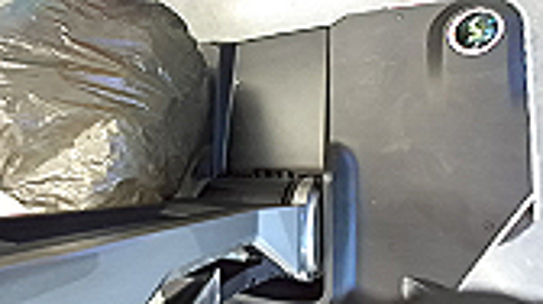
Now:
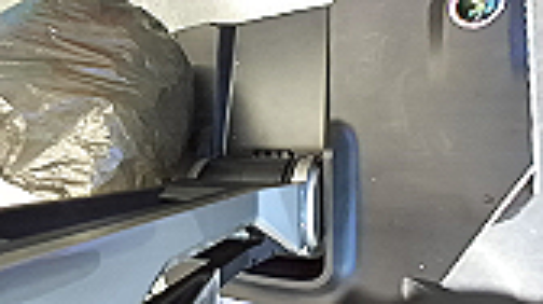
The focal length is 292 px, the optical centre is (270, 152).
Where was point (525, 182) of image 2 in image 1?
[525, 209]
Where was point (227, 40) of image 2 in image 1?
[227, 59]
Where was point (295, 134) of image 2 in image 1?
[295, 154]
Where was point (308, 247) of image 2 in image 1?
[308, 272]
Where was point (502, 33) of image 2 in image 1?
[501, 61]
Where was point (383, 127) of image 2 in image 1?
[382, 151]
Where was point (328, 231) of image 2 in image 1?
[327, 254]
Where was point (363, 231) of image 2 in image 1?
[363, 255]
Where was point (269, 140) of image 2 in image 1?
[270, 160]
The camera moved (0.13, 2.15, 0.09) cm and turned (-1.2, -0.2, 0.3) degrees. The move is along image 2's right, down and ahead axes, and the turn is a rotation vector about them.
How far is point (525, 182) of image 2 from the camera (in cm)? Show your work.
Same point in image 1: (525, 209)
Lens distortion: small
Corrected for the turn = (525, 209) rotated by (1.2, 0.2, -0.3) degrees = (526, 202)
Disparity in y = 202 - 182 = 20 px
Pixels from centre = 202 - 152 = 50 px
Depth = (focal length * move down - pixels from centre * move ahead) / disparity = (292 * 2.15 - 50 * 0.09) / 20 = (627.8 - 4.5) / 20 = 623.3 / 20 = 31.2 cm
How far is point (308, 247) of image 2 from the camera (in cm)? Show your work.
Same point in image 1: (308, 272)
Lens distortion: small
Corrected for the turn = (308, 272) rotated by (1.2, 0.2, -0.3) degrees = (309, 265)
Disparity in y = 265 - 247 = 18 px
Pixels from centre = 265 - 152 = 113 px
Depth = (focal length * move down - pixels from centre * move ahead) / disparity = (292 * 2.15 - 113 * 0.09) / 18 = (627.8 - 10.17) / 18 = 617.63 / 18 = 34.3 cm
